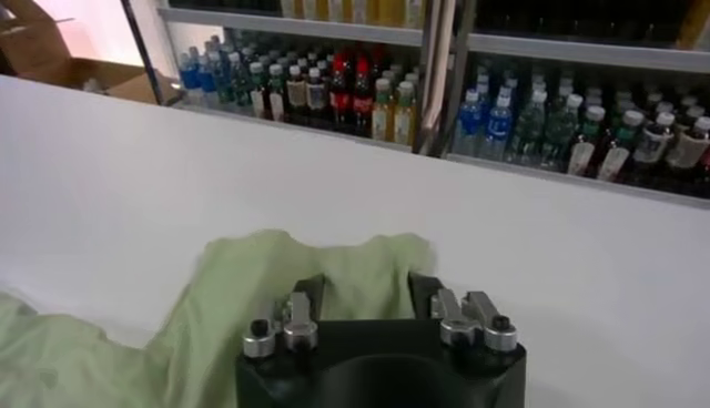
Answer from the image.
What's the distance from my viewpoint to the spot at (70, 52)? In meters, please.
Around 2.365 m.
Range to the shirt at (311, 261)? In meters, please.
Around 0.247 m.
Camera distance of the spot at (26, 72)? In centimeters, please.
Around 220.5 cm.
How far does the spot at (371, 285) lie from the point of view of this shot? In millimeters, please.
Around 237 mm.
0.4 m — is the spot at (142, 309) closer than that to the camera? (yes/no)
Yes.
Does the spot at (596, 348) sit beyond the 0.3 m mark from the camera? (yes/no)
No.
